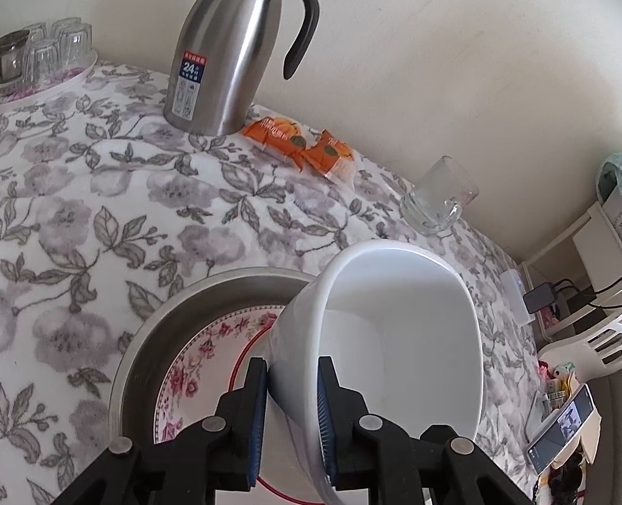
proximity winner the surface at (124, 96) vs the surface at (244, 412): surface at (244, 412)
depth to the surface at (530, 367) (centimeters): 43.8
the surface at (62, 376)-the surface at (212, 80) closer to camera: surface at (62, 376)
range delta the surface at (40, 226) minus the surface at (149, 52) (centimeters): -21.6
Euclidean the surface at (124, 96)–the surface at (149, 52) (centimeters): 14.8
